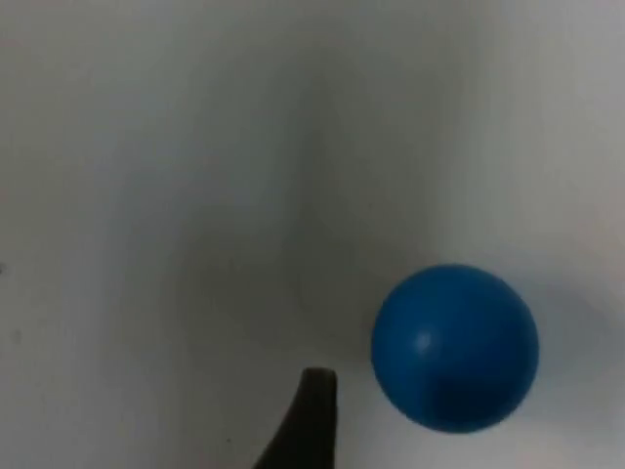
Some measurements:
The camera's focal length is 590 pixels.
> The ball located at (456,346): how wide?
Something like 4.3 cm.
